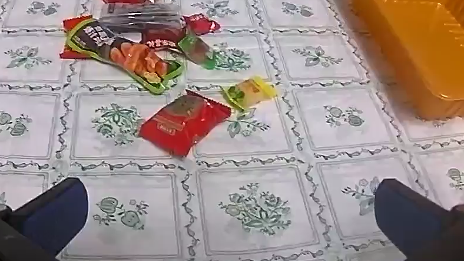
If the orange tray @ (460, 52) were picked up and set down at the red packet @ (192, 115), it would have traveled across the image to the left.
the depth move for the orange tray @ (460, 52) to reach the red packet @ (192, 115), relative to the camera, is closer
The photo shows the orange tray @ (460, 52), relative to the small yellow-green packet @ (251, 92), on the right.
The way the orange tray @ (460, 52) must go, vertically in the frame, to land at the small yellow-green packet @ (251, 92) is down.
